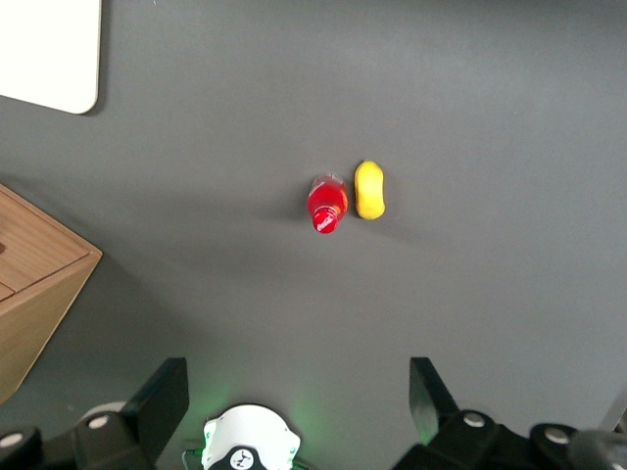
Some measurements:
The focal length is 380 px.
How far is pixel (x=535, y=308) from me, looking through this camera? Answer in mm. It's 628 millimeters away.
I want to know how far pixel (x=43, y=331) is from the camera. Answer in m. Close to 0.608 meters.
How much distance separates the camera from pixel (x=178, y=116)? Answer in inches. 21.7 inches, roughly.
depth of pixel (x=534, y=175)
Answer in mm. 559 millimeters.
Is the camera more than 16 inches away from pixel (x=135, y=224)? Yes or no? Yes
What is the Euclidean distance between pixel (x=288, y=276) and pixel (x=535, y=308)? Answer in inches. That's roughly 16.4 inches.
